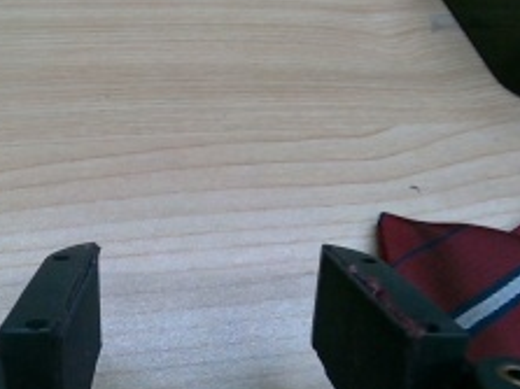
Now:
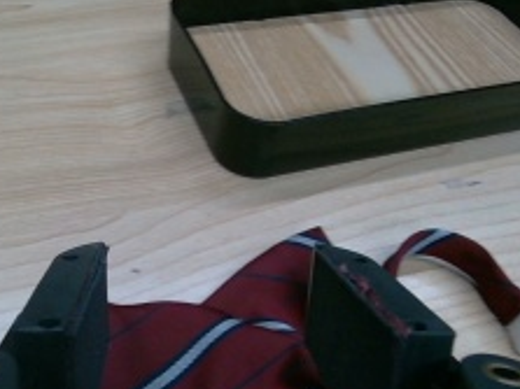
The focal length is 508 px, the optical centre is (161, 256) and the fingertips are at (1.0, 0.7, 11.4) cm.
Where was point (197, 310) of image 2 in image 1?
[509, 239]
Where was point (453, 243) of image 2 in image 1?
out of view
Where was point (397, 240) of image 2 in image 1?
out of view
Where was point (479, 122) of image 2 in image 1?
out of view
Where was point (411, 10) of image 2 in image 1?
out of view
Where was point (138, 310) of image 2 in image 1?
[437, 229]
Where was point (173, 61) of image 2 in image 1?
out of view
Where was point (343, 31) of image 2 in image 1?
out of view
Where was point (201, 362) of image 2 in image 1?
out of view
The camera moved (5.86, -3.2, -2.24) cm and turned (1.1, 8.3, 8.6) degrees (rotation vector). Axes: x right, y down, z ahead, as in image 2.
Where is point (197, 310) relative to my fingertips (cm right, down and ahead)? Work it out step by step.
Same point in image 1: (509, 239)
Lens distortion: small
Without the rotation = (509, 239) rotated by (-1.1, -8.3, -8.6) degrees = (405, 207)
Shift in x = 405 - 197 = 208 px
Pixels from centre = 405 - 161 = 244 px
Depth = (focal length * move right - pixels from centre * move ahead) / shift = (508 * 5.86 - 244 * (-2.24)) / 208 = (2976.88 - (-546.56)) / 208 = 3523.44 / 208 = 16.9 cm
Right of the camera = (x - centre x) * depth / focal length = (197 - 161) * 16.9 / 508 = 1.2 cm
Down from the camera = (y - centre y) * depth / focal length = (310 - 256) * 16.9 / 508 = 1.8 cm
Offset = (right, down, depth) - fingertips = (1.2, 1.8, 16.9) - (1.0, 0.7, 11.4) = (0.2, 1.1, 5.5) cm
Between the fingers? no
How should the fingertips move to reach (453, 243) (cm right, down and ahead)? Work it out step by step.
Same point in image 1: out of view, so can't triangulate
Depth: about 18.5 cm
Right of the camera = (x - centre x) * depth / focal length = (453 - 161) * 18.5 / 508 = 10.6 cm
Down from the camera = (y - centre y) * depth / focal length = (243 - 256) * 18.5 / 508 = -0.5 cm
Offset = (right, down, depth) - fingertips = (10.6, -0.5, 18.5) - (1.0, 0.7, 11.4) = (9.6, -1.2, 7.1) cm
Between the fingers? no
